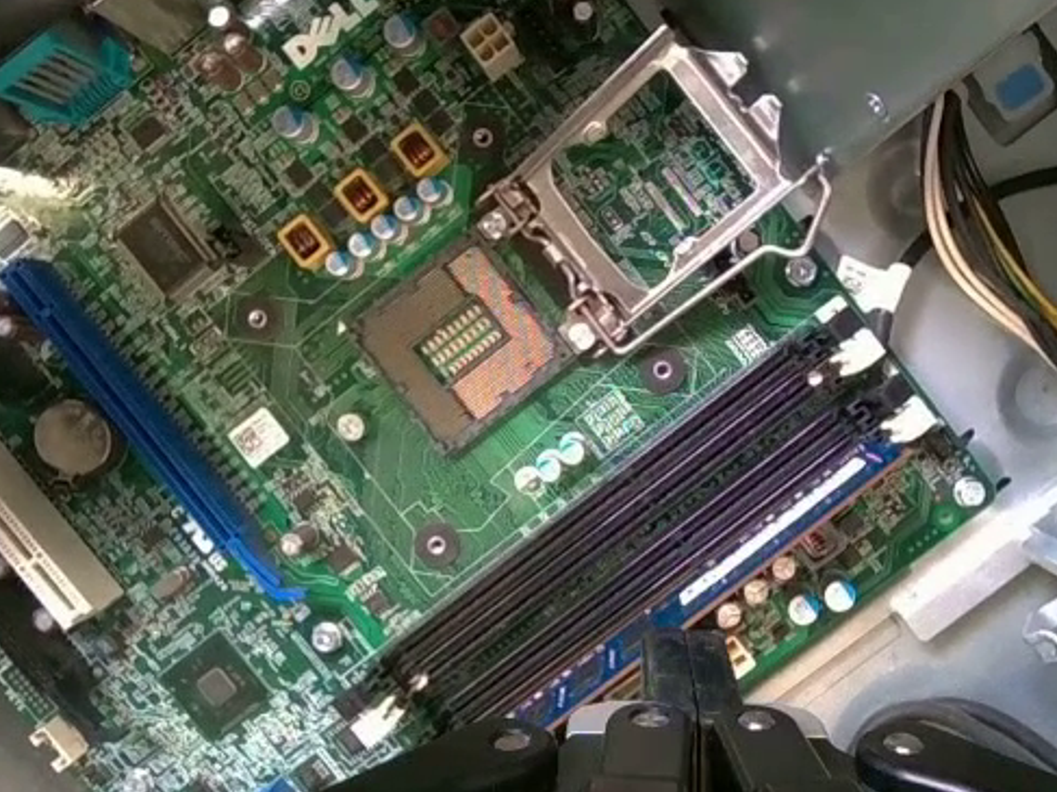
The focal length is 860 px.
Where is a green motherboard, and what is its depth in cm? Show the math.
Location: (244, 165)
Edge pixels: (86, 126), (525, 536)
Span in the image = sqrt((525 - 86)^2 + (536 - 126)^2) = 601 px
Actual span: about 15.6 cm
Distance from the camera = focal length * actual span / span in the image = 860 * 15.6 / 601 = 22.3 cm
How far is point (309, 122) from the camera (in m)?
0.22
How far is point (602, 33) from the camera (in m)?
0.22
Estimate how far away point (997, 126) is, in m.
0.23
